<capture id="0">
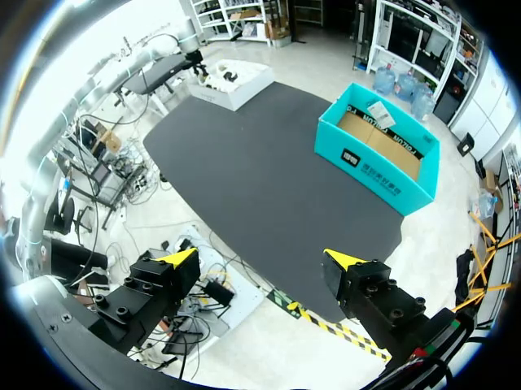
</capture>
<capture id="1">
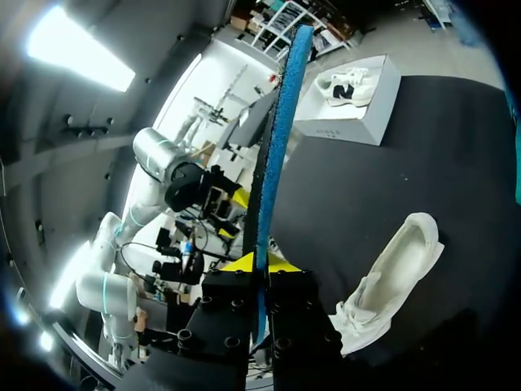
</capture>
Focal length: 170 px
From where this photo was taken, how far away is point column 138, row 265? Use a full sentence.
Point column 138, row 265 has a depth from the camera of 417.3 cm.
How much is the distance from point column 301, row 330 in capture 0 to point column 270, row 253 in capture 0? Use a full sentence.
distance from point column 301, row 330 in capture 0 to point column 270, row 253 in capture 0 is roughly 98.2 cm
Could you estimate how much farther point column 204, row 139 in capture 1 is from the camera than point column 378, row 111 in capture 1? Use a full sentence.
The front-to-back separation from point column 378, row 111 in capture 1 back to point column 204, row 139 in capture 1 is 345.2 cm.
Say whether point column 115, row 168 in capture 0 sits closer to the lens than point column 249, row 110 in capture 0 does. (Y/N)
N
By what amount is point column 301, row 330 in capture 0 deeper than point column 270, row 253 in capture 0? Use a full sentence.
The depth of point column 301, row 330 in capture 0 minus the depth of point column 270, row 253 in capture 0 comes out to 45.5 cm.
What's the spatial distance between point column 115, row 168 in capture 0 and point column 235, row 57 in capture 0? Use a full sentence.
The distance separating point column 115, row 168 in capture 0 and point column 235, row 57 in capture 0 is roughly 284.2 cm.
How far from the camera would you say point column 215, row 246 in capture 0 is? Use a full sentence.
By my estimate, point column 215, row 246 in capture 0 is 122.7 cm from the camera.
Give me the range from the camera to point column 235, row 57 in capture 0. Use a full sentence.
The distance from the camera to point column 235, row 57 in capture 0 is 258.1 cm.
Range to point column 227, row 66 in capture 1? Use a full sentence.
In camera coordinates, point column 227, row 66 in capture 1 has a depth of 370.1 cm.
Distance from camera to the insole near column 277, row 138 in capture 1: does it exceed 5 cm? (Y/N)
Y
